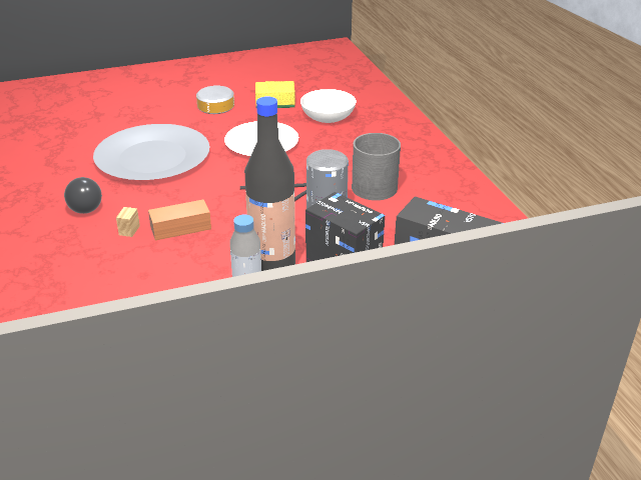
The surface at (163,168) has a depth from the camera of 1.6 metres.
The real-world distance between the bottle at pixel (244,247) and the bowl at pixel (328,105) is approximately 0.7 metres.
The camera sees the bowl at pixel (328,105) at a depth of 1.8 metres.
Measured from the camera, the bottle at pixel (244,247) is 1.2 metres away.
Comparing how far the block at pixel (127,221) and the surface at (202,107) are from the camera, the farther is the surface at (202,107).
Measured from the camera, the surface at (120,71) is 2.0 metres away.
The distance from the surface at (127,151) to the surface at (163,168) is 0.1 metres.
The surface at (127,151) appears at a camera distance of 1.6 metres.
